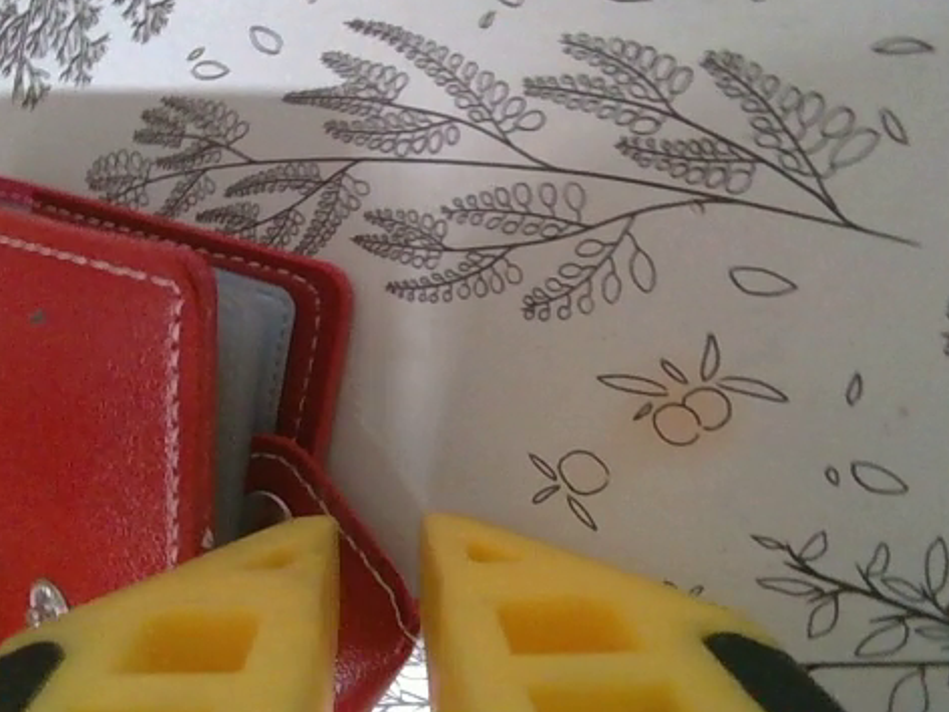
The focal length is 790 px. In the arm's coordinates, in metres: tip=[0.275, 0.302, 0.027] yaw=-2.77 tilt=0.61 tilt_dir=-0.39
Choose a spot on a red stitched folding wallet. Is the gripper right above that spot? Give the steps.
Red stitched folding wallet: at (111, 371)
Going straight down, the gripper lands at: (395, 536)
Gap right in the picture ≈ -0.027 m
Gap up in the picture ≈ 0.022 m
Picture right, in the arm's axes = (cos(yaw), sin(yaw)) = (cos(-2.77), sin(-2.77)) = (-0.932, -0.363)
Picture up, in the arm's axes = (-sin(yaw), cos(yaw)) = (0.363, -0.932)
Move = gap right × picture right + gap up × picture up = -0.027 × (-0.932, -0.363) + 0.022 × (0.363, -0.932) = (0.033, -0.011) m
New position = tip + move = (0.275, 0.302) + (0.033, -0.011) = (0.308, 0.291) m
Distance to move = √(0.033² + (-0.011)²) = 0.035 m
Lined up (within 0.02 m)? 0.035 ≥ 0.02, so no
